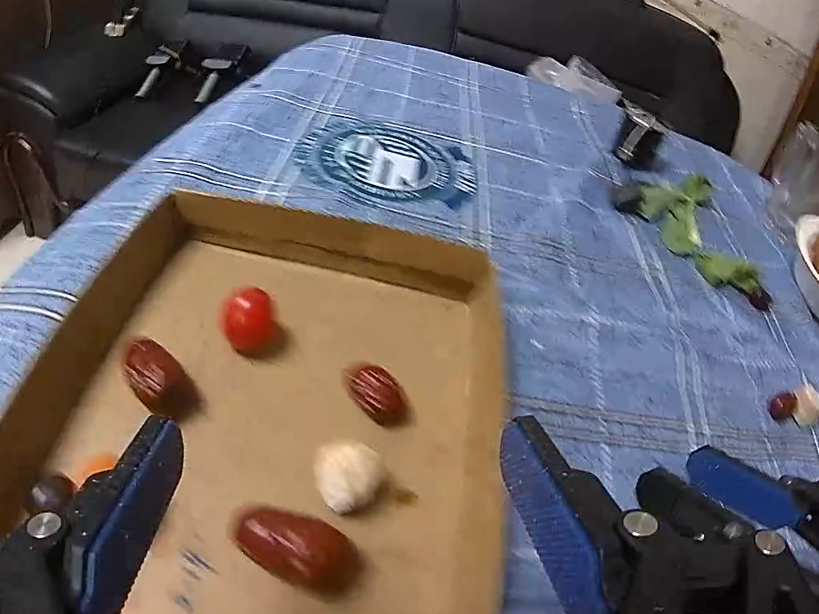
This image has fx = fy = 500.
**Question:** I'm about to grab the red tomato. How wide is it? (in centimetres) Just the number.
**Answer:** 2.6

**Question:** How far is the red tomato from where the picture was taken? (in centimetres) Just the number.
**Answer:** 24.0

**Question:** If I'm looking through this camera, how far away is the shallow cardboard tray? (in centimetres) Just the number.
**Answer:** 29.7

